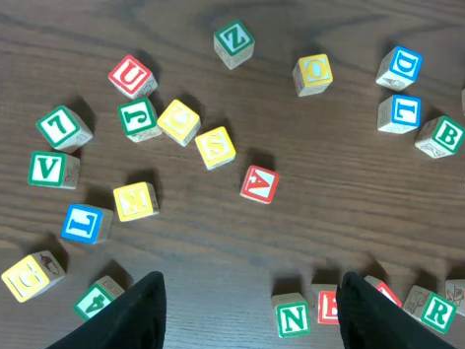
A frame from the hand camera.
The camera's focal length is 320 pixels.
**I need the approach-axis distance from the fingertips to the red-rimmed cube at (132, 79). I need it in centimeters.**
23.7 cm

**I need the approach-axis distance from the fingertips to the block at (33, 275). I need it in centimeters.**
13.7 cm

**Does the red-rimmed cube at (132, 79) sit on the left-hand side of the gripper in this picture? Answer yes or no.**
yes

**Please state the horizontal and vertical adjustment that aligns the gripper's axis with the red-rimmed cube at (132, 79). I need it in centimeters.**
left by 10.9 cm, up by 2.3 cm

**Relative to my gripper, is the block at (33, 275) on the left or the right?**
left

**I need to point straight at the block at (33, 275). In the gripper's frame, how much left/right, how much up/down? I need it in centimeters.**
left by 18.5 cm, down by 12.4 cm

